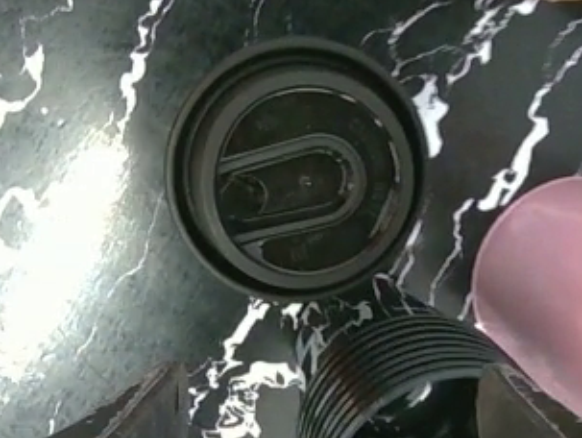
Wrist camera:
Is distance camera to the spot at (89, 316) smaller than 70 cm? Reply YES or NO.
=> YES
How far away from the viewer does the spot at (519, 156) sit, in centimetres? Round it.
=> 36 cm
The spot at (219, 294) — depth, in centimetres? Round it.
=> 36 cm
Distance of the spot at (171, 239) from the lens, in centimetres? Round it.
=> 35 cm
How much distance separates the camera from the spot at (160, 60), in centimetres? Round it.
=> 33 cm
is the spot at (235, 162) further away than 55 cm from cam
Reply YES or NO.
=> NO
